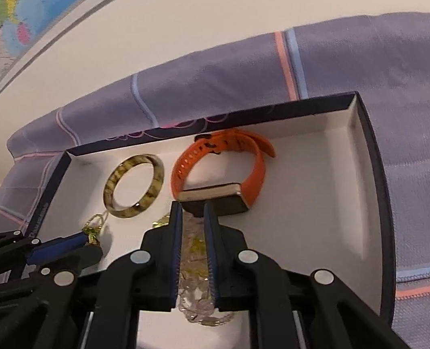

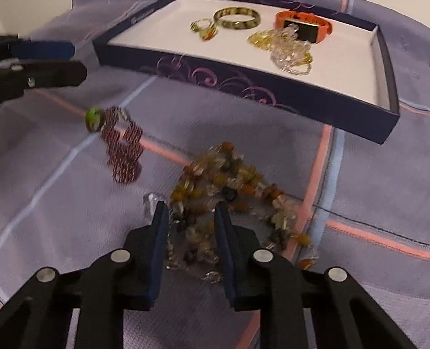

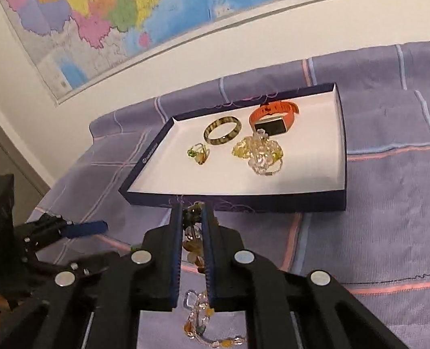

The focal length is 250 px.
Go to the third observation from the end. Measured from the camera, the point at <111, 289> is six centimetres away.
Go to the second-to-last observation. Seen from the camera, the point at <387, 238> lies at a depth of twelve centimetres.
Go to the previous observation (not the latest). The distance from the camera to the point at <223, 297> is eleven centimetres.
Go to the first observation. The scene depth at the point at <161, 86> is twenty-five centimetres.
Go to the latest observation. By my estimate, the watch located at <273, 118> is thirty-two centimetres from the camera.
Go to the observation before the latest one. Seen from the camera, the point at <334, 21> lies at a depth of twenty-five centimetres.
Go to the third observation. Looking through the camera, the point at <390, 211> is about nineteen centimetres away.
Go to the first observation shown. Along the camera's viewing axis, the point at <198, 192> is fifteen centimetres out.
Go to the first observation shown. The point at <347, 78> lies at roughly eighteen centimetres from the camera.
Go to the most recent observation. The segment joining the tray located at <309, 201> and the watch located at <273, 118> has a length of fourteen centimetres.
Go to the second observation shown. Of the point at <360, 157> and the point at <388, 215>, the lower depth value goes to the point at <388, 215>.
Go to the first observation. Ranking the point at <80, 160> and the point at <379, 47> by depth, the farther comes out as the point at <80, 160>.
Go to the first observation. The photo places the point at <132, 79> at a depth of twenty-six centimetres.
